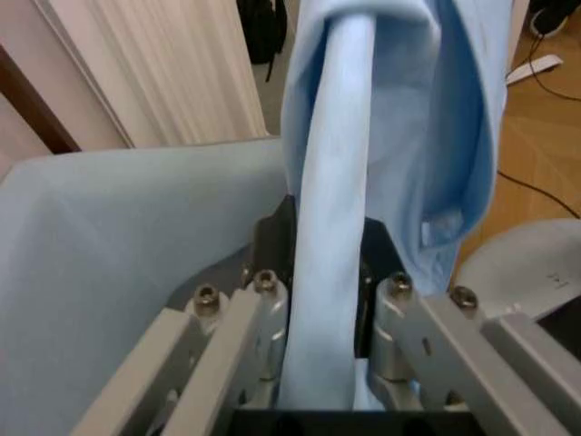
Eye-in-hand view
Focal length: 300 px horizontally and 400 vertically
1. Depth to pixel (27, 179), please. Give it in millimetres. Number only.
549
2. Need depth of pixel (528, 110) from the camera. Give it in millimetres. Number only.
1267
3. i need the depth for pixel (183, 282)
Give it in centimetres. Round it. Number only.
75
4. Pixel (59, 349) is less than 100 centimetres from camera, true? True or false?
True
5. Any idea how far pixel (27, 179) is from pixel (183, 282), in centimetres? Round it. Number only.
35
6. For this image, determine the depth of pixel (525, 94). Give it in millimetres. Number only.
1316
